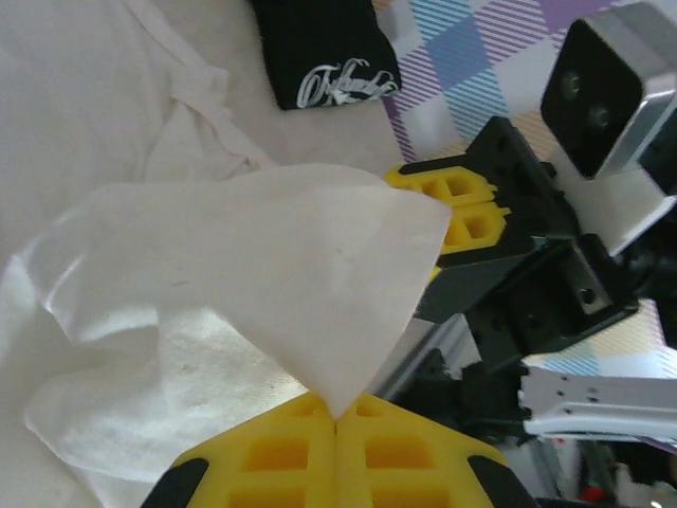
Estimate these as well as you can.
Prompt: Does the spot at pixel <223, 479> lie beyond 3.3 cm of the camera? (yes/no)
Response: yes

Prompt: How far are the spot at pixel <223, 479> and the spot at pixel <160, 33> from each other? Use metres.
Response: 0.436

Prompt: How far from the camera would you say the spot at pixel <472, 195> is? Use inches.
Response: 6.4

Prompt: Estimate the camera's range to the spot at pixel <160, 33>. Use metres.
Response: 0.390

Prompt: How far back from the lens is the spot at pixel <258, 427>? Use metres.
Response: 0.073

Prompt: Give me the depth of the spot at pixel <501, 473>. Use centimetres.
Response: 5.9

